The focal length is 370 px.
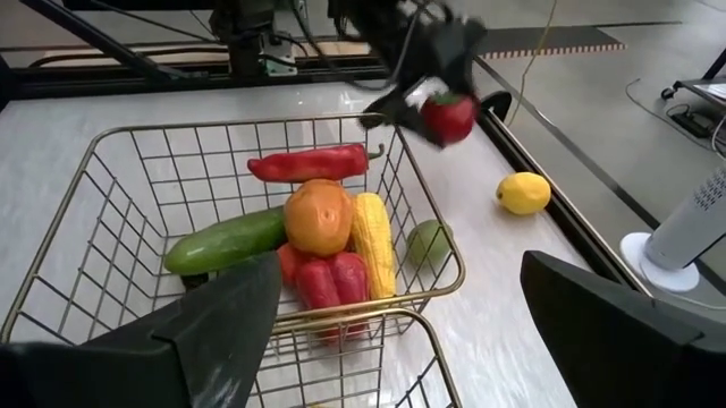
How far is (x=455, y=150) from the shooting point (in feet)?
1.834

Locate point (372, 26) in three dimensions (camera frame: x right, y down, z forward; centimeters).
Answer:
(0.5, -20.1, 41.2)

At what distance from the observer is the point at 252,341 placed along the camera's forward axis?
3.40 inches

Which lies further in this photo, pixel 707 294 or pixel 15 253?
pixel 707 294

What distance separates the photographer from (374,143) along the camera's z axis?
1.820ft

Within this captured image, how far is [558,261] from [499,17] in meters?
4.073

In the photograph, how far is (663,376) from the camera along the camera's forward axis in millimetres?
62

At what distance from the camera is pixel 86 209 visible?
1.383 feet

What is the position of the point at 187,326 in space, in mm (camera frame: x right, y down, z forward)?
(-31, 21, 63)

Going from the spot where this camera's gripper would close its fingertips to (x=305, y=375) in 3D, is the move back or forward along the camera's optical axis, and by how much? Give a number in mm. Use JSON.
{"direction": "forward", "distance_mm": 206}

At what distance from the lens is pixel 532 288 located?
0.331 feet

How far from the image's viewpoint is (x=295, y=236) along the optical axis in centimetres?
32.8

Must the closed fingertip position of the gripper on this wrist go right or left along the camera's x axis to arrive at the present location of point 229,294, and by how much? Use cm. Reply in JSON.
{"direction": "left", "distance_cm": 3.9}

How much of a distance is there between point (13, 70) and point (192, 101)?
0.266 m

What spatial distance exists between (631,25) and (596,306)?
490.8cm

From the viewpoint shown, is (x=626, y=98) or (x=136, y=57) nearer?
(x=136, y=57)

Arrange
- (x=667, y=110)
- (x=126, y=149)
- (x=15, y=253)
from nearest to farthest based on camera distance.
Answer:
(x=15, y=253)
(x=126, y=149)
(x=667, y=110)

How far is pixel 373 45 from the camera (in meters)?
0.427

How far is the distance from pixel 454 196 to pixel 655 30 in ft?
15.013

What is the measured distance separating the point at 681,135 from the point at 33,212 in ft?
10.118

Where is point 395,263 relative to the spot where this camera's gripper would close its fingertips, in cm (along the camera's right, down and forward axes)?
(1.9, 4.4, 29.6)

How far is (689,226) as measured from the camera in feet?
4.363

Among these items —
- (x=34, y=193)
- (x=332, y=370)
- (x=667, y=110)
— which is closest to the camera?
(x=332, y=370)

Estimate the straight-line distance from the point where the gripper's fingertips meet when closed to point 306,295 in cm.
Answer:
21.9

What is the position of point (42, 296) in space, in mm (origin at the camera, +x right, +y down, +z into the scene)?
(-308, 85, 346)

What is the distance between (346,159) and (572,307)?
302 millimetres

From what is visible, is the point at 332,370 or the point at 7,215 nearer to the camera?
the point at 332,370
